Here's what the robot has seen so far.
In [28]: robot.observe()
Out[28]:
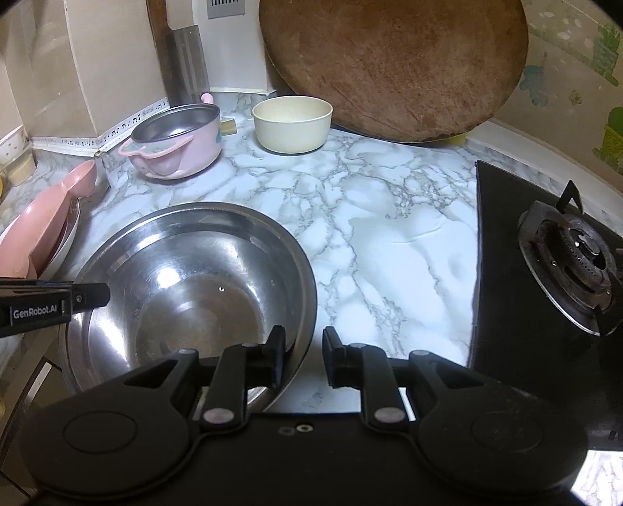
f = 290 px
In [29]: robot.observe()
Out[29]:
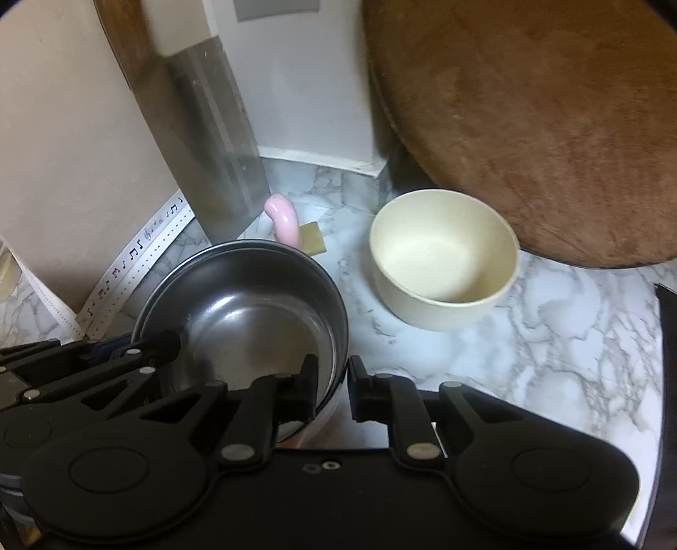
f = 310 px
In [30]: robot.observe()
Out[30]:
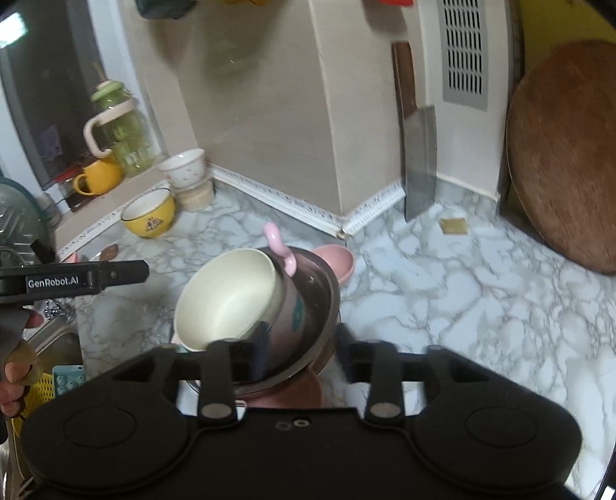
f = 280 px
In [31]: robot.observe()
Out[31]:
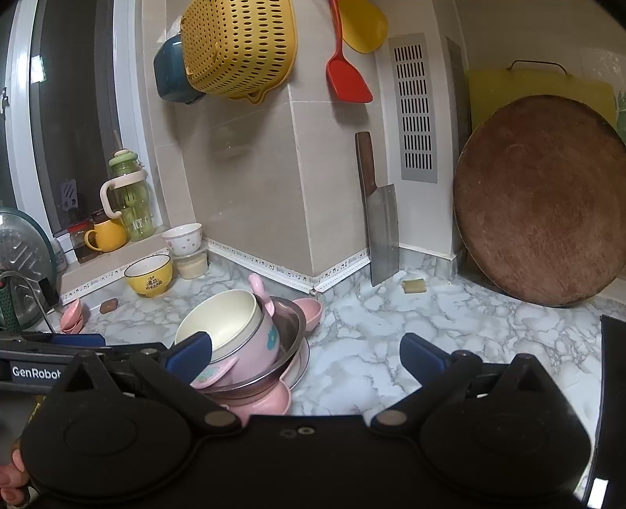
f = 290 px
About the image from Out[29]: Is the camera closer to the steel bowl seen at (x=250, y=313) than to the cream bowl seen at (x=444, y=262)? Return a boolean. True
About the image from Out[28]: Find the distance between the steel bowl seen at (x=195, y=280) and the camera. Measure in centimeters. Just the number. 20.7
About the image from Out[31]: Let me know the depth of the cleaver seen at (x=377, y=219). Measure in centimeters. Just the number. 54.9
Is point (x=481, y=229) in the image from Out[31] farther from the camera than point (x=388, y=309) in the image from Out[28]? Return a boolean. True
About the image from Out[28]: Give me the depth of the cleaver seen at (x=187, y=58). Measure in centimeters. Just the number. 36.8
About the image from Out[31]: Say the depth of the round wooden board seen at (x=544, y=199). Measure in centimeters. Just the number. 35.7
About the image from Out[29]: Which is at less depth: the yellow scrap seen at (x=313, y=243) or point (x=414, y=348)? point (x=414, y=348)
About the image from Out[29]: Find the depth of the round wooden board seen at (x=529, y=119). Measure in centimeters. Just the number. 16.3
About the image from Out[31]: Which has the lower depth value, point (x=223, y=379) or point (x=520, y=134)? point (x=223, y=379)
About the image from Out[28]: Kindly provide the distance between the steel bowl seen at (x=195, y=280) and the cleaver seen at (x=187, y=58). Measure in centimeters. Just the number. 40.9
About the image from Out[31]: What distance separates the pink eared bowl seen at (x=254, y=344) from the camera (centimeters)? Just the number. 29.8
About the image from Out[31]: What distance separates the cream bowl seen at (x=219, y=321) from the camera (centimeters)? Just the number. 37.7
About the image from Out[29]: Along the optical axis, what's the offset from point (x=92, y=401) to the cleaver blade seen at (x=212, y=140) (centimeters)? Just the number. 16.3
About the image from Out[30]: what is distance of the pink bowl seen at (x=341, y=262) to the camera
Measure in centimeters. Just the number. 34.9
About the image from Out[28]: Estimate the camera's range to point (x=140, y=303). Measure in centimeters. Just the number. 19.1
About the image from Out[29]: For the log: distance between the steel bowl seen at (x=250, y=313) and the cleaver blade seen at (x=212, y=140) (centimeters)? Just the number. 16.4
